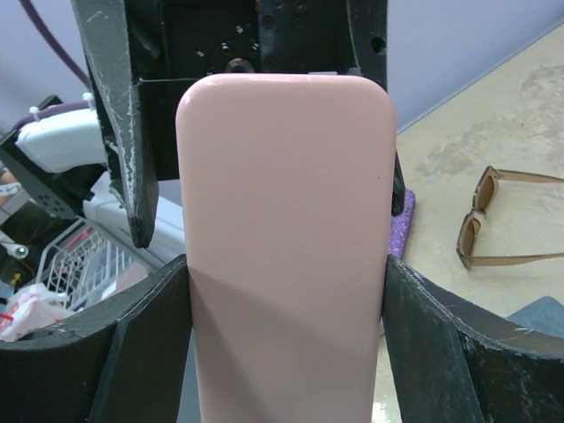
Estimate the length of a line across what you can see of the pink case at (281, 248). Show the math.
Real size: about 6.7 cm
Edges: (187, 248), (385, 248)
Size in the image = 385 - 187 = 198 px
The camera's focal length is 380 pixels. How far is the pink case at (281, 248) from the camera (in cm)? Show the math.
Distance = focal length * real size / size in the image = 380 * 6.7 / 198 = 12.9 cm
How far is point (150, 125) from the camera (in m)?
0.18
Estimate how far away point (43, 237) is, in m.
1.50
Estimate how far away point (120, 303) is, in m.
0.09
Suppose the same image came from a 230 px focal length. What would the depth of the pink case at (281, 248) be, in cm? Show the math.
Distance = focal length * real size / size in the image = 230 * 6.7 / 198 = 7.8 cm
